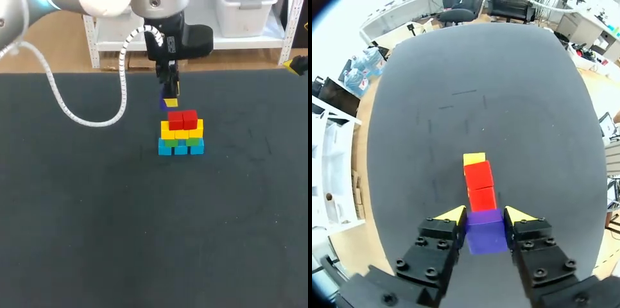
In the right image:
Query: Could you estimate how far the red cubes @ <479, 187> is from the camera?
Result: 152 mm
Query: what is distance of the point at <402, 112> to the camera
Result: 318 mm
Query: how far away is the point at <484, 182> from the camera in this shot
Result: 153 mm
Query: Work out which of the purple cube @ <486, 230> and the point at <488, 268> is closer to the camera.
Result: The purple cube @ <486, 230>
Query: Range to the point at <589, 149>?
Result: 241 mm
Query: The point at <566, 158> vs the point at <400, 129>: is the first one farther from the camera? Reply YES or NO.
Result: NO
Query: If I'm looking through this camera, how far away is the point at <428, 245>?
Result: 58 mm
